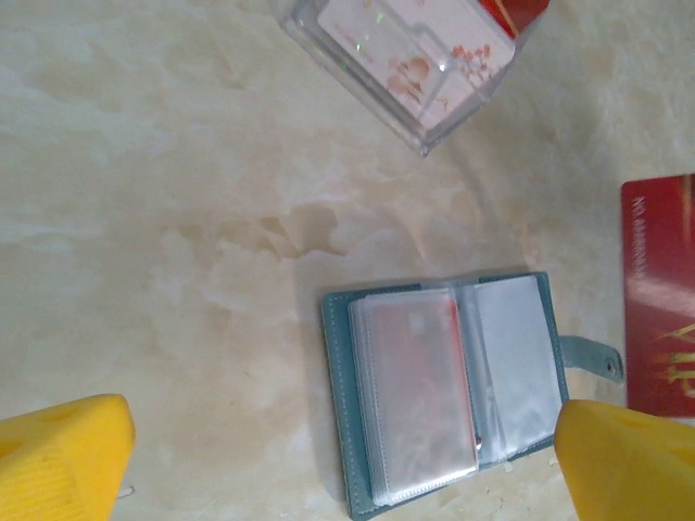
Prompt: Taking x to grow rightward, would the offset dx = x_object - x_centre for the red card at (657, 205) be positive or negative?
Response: Positive.

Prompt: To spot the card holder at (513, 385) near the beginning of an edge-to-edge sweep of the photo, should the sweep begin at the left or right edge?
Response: Right.

